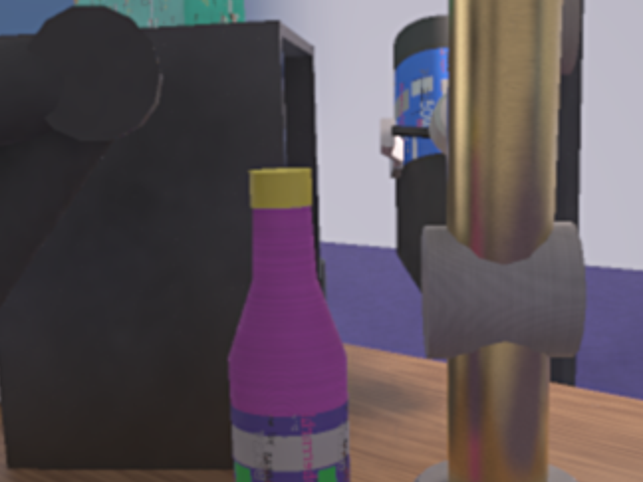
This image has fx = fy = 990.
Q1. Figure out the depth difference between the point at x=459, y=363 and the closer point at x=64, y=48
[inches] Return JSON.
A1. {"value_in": 4.2}

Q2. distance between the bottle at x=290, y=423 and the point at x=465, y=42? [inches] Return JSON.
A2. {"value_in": 8.6}

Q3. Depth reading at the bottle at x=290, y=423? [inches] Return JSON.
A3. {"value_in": 18.6}

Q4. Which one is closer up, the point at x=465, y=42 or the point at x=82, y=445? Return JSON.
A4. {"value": "point at x=465, y=42"}

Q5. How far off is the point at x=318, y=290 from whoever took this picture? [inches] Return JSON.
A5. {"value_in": 19.3}

